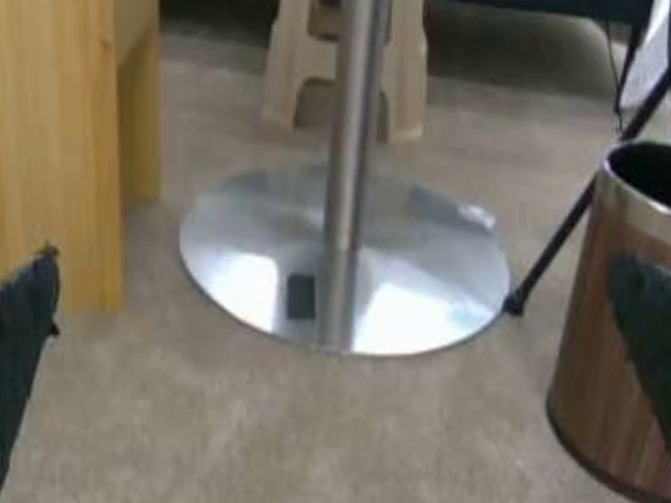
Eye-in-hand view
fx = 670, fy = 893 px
depth at pixel column 666, row 239: 0.72 meters.
pixel column 538, row 228 depth (from camera): 1.33 meters.
distance pixel column 152, row 140 to pixel column 509, row 167: 0.80 meters.
proximity winner pixel column 314, row 191 vs pixel column 659, row 38: Pixel column 314, row 191.
direct distance pixel column 538, row 228–pixel column 314, row 191: 0.44 meters.
range to pixel column 509, row 167: 1.55 meters.
